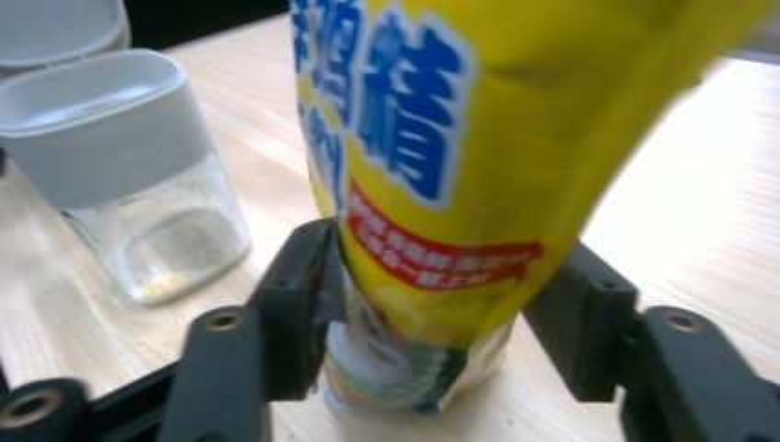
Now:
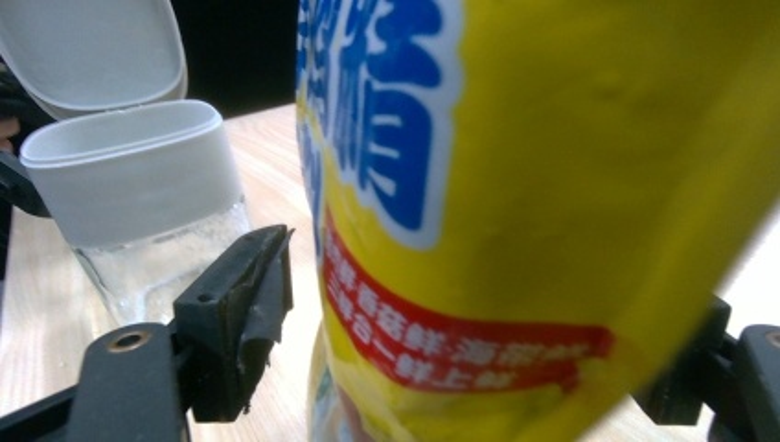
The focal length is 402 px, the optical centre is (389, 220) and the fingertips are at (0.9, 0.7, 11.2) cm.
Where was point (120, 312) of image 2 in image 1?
[111, 267]
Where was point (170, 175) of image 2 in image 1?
[144, 135]
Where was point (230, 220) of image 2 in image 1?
[207, 170]
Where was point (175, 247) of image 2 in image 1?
[157, 200]
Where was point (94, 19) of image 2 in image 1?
out of view
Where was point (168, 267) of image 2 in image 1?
[143, 219]
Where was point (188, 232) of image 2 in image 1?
[171, 186]
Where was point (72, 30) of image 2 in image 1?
out of view
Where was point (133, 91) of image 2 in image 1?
[72, 41]
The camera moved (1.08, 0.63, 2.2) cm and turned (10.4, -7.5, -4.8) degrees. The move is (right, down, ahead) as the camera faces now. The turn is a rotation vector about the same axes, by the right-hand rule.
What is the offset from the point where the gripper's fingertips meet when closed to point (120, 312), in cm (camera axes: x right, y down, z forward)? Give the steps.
In image 1: (111, 267)
Lens distortion: small
Without the rotation = (111, 267) rotated by (-10.4, 7.5, 4.8) degrees = (170, 316)
Parallax in x = 170 - 120 = 50 px
Pixels from centre = 170 - 389 = -219 px
Depth = (focal length * move right - pixels from centre * move ahead) / parallax = (402 * 1.08 - (-219) * 2.2) / 50 = (434.16 - (-481.8)) / 50 = 915.96 / 50 = 18.3 cm
Right of the camera ~ -12.4 cm
Down from the camera ~ 4.2 cm
From the fingertips = (right, down, depth) - fingertips = (-12.4, 4.2, 18.3) - (0.9, 0.7, 11.2) = (-13.3, 3.5, 7.1) cm
Between the fingers? no
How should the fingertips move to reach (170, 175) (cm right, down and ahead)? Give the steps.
In image 1: (144, 135)
Lens distortion: small
Without the rotation = (144, 135) rotated by (-10.4, 7.5, 4.8) degrees = (220, 196)
Parallax in x = 220 - 170 = 50 px
Pixels from centre = 220 - 389 = -169 px
Depth = (focal length * move right - pixels from centre * move ahead) / parallax = (402 * 1.08 - (-169) * 2.2) / 50 = (434.16 - (-371.8)) / 50 = 805.96 / 50 = 16.1 cm
Right of the camera = (x - centre x) * depth / focal length = (170 - 389) * 16.1 / 402 = -8.8 cm
Down from the camera = (y - centre y) * depth / focal length = (175 - 220) * 16.1 / 402 = -1.8 cm
From the fingertips = (right, down, depth) - fingertips = (-8.8, -1.8, 16.1) - (0.9, 0.7, 11.2) = (-9.7, -2.5, 4.9) cm
Between the fingers? no
